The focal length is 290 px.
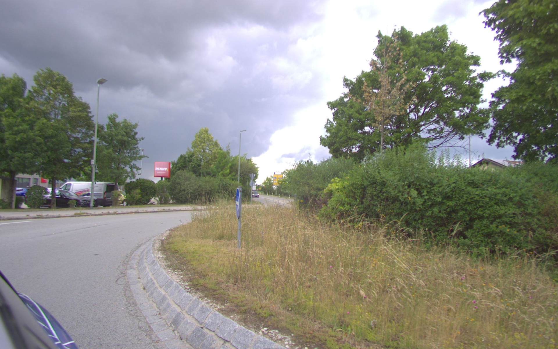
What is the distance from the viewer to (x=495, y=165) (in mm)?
4667

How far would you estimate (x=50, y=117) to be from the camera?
61.0 feet

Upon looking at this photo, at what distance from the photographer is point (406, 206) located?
17.1 feet

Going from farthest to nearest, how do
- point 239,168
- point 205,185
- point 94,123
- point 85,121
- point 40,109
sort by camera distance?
1. point 239,168
2. point 205,185
3. point 94,123
4. point 85,121
5. point 40,109

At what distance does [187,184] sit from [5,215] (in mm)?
12970

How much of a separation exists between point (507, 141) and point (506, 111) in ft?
13.5

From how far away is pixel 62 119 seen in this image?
1978 cm

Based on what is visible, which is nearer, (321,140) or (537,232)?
(537,232)

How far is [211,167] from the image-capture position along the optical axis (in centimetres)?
3569

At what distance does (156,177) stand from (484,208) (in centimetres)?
2984

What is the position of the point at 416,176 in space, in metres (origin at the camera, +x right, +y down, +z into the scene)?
(2.45, 0.06, 5.02)

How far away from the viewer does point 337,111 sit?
52.0 feet

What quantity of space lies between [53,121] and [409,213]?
2213 centimetres

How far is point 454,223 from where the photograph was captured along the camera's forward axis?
4972 mm

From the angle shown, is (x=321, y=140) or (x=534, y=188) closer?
(x=534, y=188)

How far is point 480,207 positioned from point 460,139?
1115cm

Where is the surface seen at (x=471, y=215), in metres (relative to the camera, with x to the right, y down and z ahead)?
(3.05, 0.63, 4.49)

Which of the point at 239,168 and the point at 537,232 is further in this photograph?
the point at 239,168

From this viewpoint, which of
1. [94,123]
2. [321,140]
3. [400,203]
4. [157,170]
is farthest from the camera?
[157,170]

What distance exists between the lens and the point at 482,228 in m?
4.49

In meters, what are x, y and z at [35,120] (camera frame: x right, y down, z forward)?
(-13.93, -2.98, 16.87)

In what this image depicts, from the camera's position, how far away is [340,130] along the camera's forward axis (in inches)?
551

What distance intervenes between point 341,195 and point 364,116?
7455mm
